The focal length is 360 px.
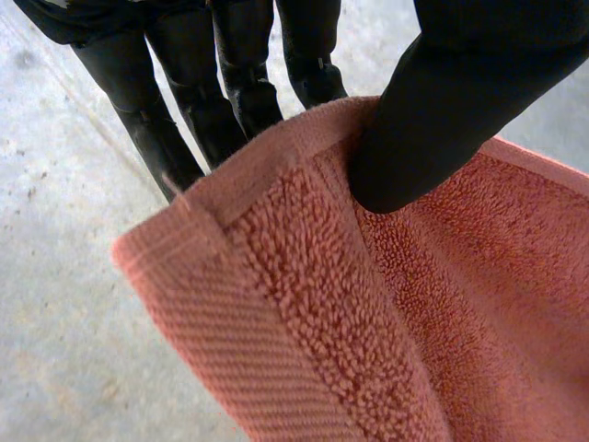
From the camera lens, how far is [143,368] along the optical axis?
57.0cm

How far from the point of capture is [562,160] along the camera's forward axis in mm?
961

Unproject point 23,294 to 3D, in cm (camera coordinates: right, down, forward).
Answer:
(-43.6, 11.2, 57.4)

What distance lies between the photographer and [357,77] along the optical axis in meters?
0.91

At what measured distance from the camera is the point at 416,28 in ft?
3.41

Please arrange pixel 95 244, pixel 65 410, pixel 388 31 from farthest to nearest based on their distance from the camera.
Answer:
pixel 388 31
pixel 95 244
pixel 65 410

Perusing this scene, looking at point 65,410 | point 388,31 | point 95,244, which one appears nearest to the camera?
point 65,410

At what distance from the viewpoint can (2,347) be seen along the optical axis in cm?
54.1

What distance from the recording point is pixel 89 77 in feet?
2.47

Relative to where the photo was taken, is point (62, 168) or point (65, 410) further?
point (62, 168)

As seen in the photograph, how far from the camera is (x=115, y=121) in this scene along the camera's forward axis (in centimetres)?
72.7

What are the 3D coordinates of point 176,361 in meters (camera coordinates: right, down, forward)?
(-0.194, 0.224, 0.586)

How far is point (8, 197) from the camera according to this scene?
625 millimetres

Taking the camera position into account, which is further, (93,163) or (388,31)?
(388,31)

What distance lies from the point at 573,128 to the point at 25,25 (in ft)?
4.59

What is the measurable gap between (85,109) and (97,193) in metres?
0.20

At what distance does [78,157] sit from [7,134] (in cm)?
13.2

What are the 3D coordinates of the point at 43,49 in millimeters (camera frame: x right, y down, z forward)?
(-529, -368, 753)

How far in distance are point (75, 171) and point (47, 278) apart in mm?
203

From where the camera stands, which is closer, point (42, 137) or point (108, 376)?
point (108, 376)

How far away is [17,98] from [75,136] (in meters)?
0.14

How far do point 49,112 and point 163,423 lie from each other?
613mm

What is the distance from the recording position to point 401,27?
102.6 cm
